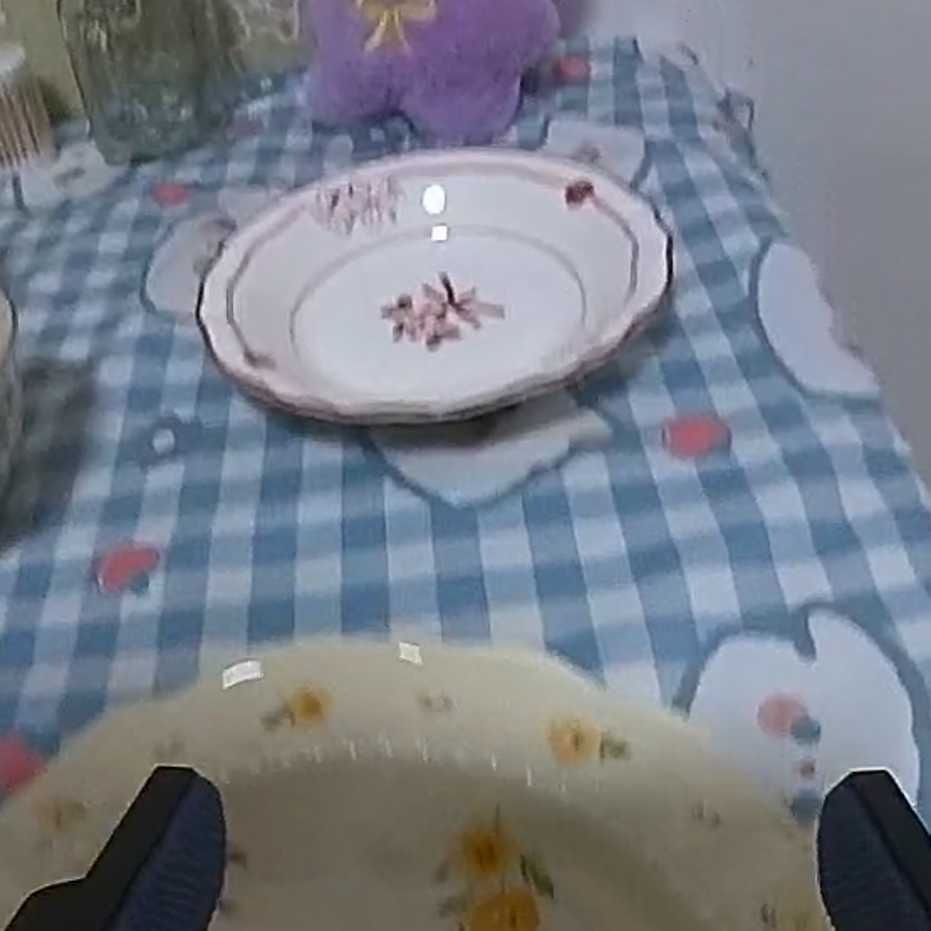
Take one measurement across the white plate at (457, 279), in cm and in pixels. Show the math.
Actual size ≈ 17.5 cm
Opposite edges: (201, 298), (670, 273)
Apparent size = √((670 - 201)² + (298 - 273)²) = 470 px
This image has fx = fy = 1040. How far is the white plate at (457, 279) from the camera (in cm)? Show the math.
Depth = focal length · actual size / apparent size = 1040 · 17.5 / 470 = 38.7 cm
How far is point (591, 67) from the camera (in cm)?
56.7
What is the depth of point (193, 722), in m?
0.230
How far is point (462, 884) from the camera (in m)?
0.221
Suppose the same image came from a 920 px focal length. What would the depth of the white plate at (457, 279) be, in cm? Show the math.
Depth = focal length · actual size / apparent size = 920 · 17.5 / 470 = 34.3 cm
